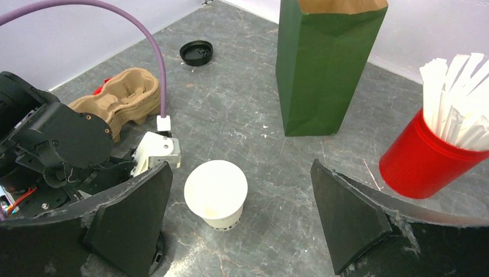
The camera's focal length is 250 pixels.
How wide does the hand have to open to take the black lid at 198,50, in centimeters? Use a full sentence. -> For the black lid at 198,50, the width is 9.3 centimeters.
